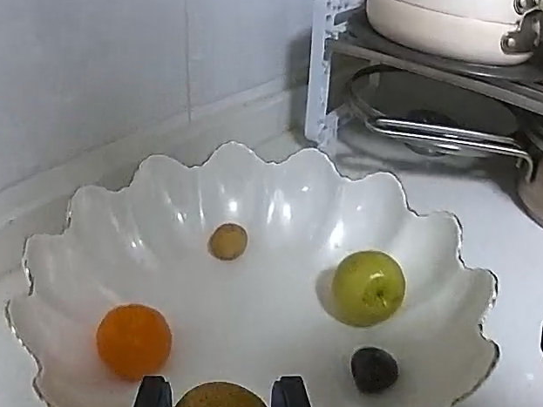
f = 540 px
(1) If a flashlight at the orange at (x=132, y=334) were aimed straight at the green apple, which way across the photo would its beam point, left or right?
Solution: right
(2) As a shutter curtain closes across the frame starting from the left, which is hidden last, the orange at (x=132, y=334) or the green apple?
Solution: the green apple
